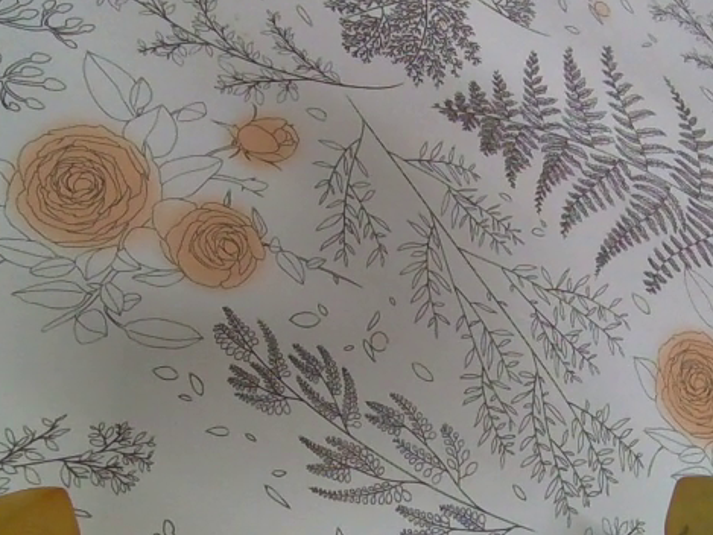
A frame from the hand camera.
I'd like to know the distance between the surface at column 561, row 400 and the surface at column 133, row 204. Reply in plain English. I'd say 5.8 inches.
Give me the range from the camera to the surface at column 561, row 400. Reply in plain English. It's roughly 7.6 inches from the lens.
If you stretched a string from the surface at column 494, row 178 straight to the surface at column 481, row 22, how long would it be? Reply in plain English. They're about 2.7 inches apart.
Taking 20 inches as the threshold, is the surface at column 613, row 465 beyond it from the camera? No.
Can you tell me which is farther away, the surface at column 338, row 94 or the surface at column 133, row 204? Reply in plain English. The surface at column 338, row 94.
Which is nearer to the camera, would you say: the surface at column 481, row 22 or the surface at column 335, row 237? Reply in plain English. It's the surface at column 335, row 237.
